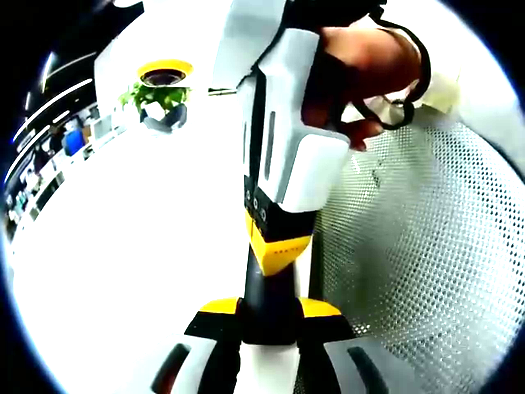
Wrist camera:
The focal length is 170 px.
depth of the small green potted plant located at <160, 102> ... 18in
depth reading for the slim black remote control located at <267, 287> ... 4in
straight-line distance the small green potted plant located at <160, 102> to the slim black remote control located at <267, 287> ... 27in
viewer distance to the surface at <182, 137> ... 16in
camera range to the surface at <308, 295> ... 5in
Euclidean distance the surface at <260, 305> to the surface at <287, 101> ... 4in
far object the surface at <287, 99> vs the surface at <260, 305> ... The surface at <260, 305>
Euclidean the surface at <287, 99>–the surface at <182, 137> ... 19in
